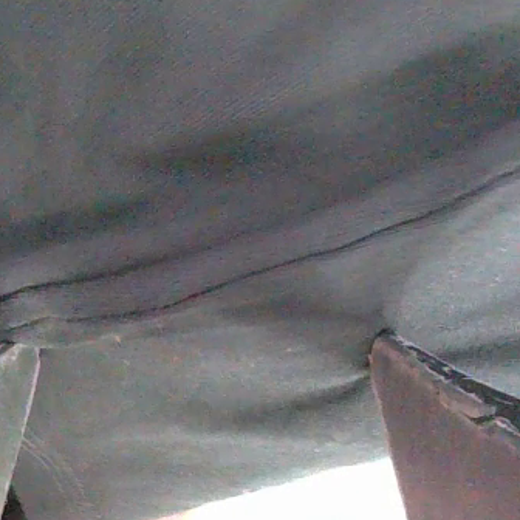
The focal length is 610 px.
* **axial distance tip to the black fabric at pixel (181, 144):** 0.019 m
